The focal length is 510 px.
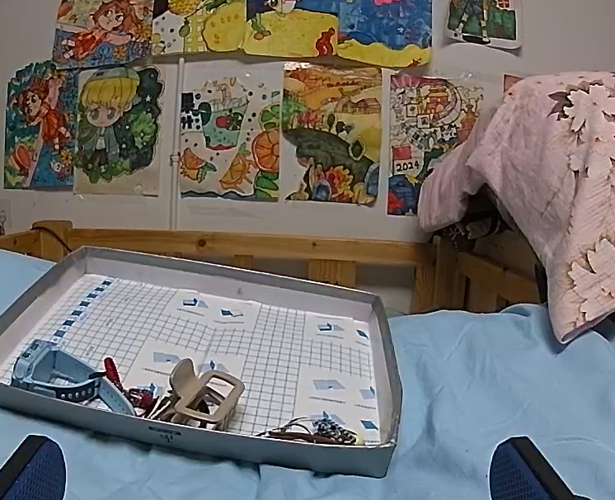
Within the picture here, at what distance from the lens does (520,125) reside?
69.4cm

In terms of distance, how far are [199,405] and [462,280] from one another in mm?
953

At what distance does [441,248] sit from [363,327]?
0.731 meters

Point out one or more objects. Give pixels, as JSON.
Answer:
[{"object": "blue watch", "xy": [60, 375]}, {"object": "dark beaded bracelet", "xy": [312, 430]}]

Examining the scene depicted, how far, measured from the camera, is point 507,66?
4.125 feet

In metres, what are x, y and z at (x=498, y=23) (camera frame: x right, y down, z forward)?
(0.534, -0.635, 1.241)

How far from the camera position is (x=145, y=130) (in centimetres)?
128.5

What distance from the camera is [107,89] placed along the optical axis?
4.167 feet

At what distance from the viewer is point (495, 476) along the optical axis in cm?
10.2

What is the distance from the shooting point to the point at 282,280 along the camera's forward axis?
0.560 metres

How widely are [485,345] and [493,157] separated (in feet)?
1.152

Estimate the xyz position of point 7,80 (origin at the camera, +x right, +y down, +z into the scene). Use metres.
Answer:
(-0.879, -0.529, 1.263)

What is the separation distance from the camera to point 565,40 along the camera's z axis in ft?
4.076

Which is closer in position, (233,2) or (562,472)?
(562,472)

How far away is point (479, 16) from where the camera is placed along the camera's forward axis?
48.80 inches

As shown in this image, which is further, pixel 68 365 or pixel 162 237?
pixel 162 237

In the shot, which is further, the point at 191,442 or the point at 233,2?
the point at 233,2

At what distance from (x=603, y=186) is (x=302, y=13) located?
38.58 inches
